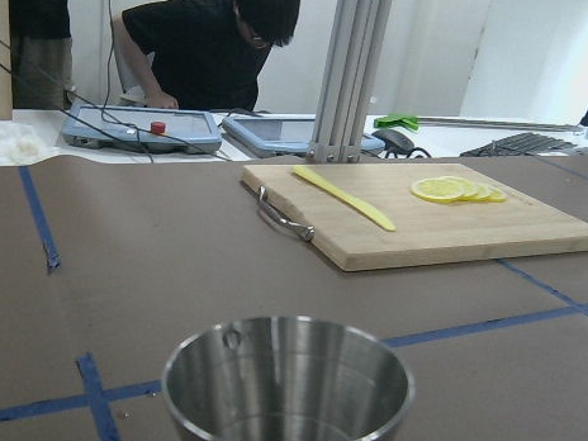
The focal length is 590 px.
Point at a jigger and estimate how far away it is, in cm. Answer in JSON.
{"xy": [287, 406], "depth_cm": 21.7}
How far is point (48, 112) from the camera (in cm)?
127.0
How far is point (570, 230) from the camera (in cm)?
61.6
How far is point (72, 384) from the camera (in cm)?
33.6
